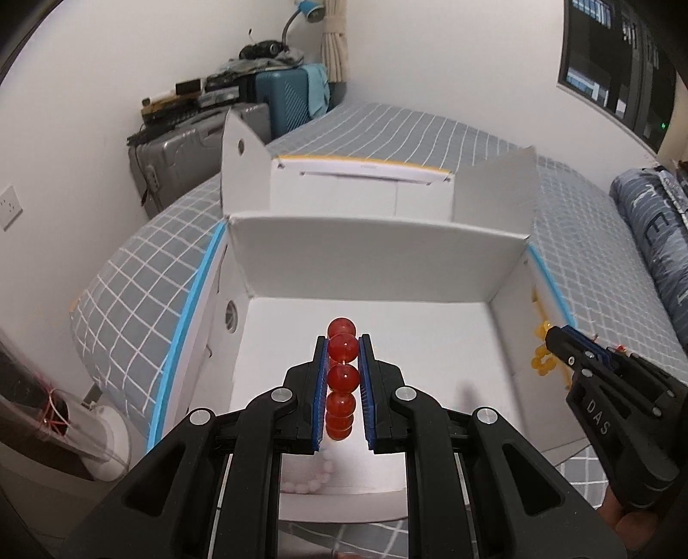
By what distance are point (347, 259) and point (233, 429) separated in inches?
8.77

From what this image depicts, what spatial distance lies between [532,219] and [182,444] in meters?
0.349

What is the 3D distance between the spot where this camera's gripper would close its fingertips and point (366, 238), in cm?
14.8

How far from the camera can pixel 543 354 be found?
15.5cm

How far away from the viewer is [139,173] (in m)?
0.562

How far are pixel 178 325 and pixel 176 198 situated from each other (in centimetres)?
59.6

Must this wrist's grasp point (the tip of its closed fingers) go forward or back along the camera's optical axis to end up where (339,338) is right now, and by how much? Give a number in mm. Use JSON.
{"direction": "back", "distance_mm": 18}

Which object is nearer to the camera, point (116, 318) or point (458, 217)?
point (116, 318)

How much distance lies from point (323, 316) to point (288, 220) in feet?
0.404

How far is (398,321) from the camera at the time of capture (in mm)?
309

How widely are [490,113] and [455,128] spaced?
0.210 metres

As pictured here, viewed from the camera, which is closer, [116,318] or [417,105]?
[116,318]

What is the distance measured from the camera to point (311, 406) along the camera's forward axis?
2.87 inches

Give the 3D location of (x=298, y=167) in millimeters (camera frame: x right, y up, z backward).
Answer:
(-77, 203, -435)

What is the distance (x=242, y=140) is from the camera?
0.265m

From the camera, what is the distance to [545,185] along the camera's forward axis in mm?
719

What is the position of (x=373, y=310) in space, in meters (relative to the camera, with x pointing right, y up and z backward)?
(0.037, -0.034, -0.318)

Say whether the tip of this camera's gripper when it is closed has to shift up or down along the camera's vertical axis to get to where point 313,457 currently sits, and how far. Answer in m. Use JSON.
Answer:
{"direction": "down", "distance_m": 0.125}

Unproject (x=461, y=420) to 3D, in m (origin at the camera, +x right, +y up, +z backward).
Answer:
(0.036, -0.042, -0.067)

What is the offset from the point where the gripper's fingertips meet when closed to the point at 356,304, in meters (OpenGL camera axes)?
(0.017, 0.008, -0.192)

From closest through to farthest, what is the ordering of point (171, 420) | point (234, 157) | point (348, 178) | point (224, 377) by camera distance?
point (171, 420) → point (224, 377) → point (234, 157) → point (348, 178)

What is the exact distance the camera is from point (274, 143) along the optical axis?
73.9 cm

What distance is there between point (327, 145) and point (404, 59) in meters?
0.649

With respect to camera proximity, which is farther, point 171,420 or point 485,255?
point 485,255

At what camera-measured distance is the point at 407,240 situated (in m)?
0.257

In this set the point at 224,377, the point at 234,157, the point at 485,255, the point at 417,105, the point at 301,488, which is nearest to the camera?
the point at 301,488

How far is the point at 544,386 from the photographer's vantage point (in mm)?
203
